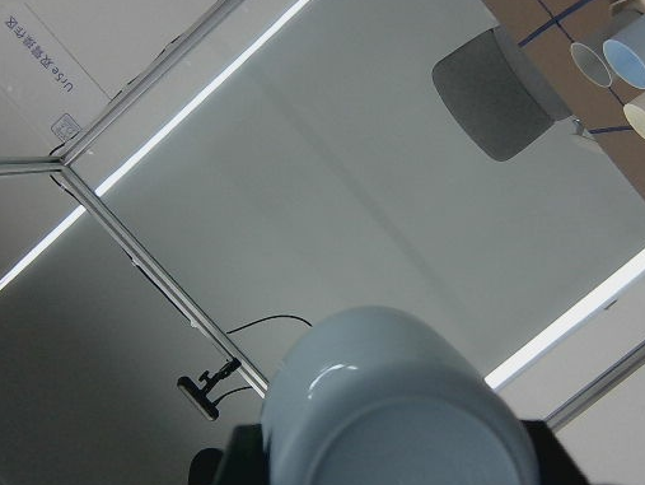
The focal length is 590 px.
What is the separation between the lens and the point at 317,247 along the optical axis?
246.2 centimetres

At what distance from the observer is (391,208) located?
240.5cm

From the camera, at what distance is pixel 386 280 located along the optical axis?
245.8 centimetres

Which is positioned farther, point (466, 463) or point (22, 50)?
point (22, 50)

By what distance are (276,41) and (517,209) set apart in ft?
3.839

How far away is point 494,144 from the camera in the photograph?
6.661 feet

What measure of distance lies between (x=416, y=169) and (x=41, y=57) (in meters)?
1.622

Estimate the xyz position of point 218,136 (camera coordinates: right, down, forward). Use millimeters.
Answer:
(-424, -430, 2424)

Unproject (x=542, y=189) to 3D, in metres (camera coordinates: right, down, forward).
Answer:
(0.879, -0.214, 2.331)

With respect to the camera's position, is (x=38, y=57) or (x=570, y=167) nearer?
(x=570, y=167)

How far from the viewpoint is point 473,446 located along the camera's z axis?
12.9 centimetres

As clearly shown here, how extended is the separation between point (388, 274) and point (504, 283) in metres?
0.477

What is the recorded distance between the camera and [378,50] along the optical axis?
2.310 meters

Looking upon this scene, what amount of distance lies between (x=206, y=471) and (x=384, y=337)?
31.3cm

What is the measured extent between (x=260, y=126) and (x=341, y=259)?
634 millimetres

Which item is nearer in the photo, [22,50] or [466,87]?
[466,87]

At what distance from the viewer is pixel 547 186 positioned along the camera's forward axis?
2.327m

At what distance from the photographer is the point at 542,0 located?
0.970 meters

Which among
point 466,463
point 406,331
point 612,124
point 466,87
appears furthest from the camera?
point 466,87

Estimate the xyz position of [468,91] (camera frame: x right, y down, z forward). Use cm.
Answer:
(49.9, -51.7, 199.6)

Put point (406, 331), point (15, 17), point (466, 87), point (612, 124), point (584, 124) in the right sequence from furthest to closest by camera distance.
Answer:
point (15, 17) > point (466, 87) > point (584, 124) > point (612, 124) > point (406, 331)

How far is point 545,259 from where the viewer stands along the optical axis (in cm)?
238.0

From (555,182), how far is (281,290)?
1199 mm
